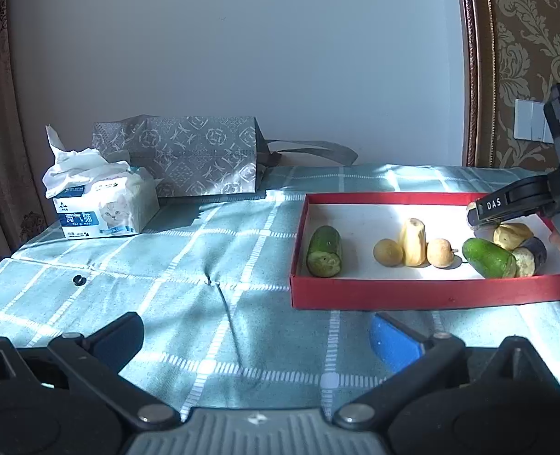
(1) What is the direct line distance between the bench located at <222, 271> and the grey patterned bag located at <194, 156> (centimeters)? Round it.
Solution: Approx. 24 cm
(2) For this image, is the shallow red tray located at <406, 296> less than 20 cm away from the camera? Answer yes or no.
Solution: No
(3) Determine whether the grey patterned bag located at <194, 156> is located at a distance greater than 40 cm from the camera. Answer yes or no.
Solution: Yes
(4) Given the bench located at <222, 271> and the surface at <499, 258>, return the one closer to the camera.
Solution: The surface at <499, 258>
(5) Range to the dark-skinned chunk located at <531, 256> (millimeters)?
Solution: Approx. 271 mm
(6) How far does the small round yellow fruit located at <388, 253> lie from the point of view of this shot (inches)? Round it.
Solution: Approx. 13 in
